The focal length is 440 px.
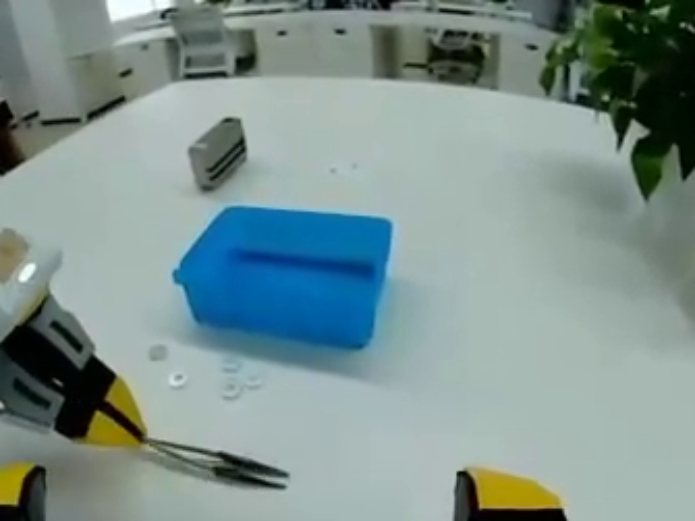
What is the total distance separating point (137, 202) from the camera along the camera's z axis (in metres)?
0.545

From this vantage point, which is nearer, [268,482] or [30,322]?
[30,322]

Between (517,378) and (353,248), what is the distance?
0.627ft

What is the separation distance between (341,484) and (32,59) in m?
4.676

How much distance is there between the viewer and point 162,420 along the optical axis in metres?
0.278

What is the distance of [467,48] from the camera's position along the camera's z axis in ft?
12.935

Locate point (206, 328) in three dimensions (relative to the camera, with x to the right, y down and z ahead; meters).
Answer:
(-0.119, 0.059, 0.356)

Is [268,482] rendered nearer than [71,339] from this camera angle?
No

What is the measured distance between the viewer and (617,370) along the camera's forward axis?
0.316 meters

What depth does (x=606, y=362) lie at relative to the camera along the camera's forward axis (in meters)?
0.324

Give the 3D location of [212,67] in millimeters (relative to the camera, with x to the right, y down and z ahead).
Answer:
(-889, -1363, 2753)

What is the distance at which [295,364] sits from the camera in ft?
1.077

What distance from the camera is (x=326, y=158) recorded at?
0.638 m

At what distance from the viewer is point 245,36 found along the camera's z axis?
2812 millimetres

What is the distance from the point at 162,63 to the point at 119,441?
327.3 centimetres

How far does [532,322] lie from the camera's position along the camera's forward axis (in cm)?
36.4

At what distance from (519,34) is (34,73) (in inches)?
167.56

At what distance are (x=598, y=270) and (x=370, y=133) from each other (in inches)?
17.33

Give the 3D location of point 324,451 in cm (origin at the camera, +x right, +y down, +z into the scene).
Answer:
(-1.1, 12.4, 26.8)

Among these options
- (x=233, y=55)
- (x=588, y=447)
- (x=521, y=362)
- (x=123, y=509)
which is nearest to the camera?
(x=123, y=509)

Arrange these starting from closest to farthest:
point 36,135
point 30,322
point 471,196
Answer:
point 30,322, point 471,196, point 36,135

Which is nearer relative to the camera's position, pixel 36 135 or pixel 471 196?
pixel 471 196

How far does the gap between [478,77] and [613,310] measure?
166.89 inches
